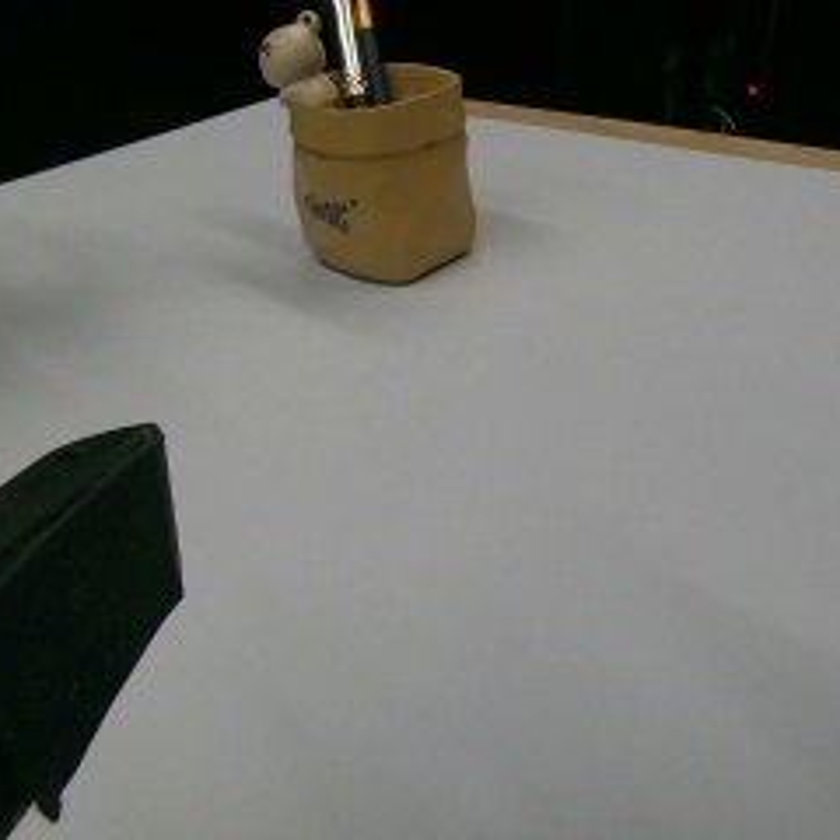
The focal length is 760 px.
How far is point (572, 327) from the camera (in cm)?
29.5
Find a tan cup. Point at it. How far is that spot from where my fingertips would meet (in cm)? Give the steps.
Where the fingertips would meet: at (538, 464), depth ~ 11.2 cm
Tan cup: at (383, 201), depth ~ 31.5 cm
Ahead = object depth - fingertip depth = 31.5 - 11.2 = 20.3 cm
Right of the fingertips ~ -4.8 cm
Down from the fingertips ~ -9.7 cm
Distance = sqrt(ahead**2 + right**2 + down**2) = sqrt(20.3**2 + (-4.8)**2 + (-9.7)**2) = 23.0 cm
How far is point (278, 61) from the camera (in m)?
0.308
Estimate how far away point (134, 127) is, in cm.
115.3
